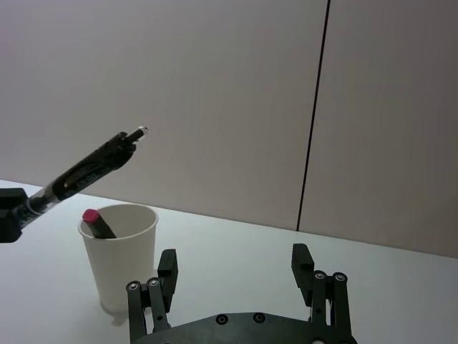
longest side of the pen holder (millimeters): 133
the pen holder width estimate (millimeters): 75
